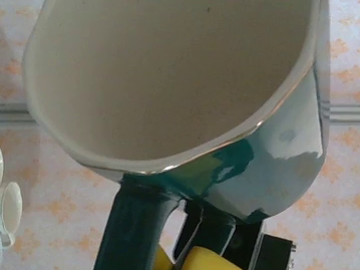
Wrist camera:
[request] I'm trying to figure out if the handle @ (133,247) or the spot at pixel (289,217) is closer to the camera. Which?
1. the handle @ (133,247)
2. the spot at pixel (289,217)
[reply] 1
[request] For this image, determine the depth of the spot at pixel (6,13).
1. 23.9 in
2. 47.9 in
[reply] 1
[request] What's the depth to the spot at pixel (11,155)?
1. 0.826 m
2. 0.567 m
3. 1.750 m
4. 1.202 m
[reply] 1
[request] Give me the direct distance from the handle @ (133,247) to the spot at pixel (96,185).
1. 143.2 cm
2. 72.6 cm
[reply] 2
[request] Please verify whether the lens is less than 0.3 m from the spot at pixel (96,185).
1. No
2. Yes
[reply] 1
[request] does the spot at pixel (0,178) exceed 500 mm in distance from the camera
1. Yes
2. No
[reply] 1
